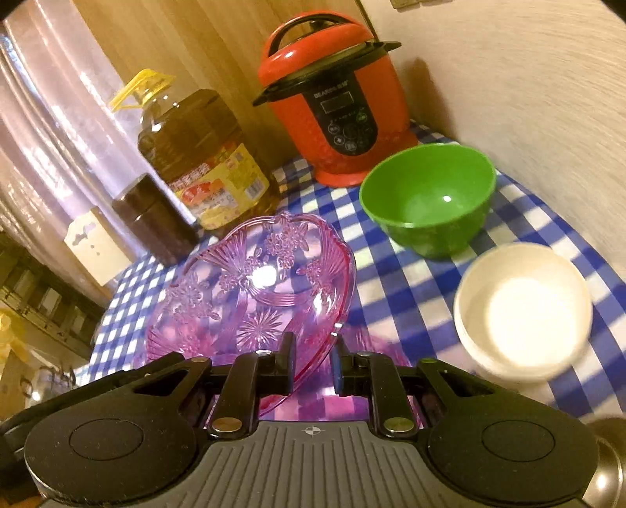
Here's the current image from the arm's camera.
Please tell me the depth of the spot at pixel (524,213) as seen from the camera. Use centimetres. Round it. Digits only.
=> 27
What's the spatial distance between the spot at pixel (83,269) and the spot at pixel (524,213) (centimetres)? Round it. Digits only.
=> 237
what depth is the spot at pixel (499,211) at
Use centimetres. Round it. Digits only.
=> 30
